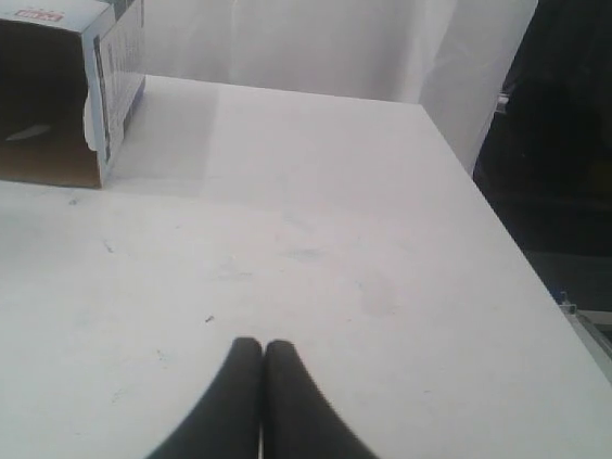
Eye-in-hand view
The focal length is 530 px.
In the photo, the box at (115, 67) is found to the left of the gripper.
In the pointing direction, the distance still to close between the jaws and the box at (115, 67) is 40 centimetres.
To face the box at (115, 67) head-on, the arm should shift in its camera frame up.
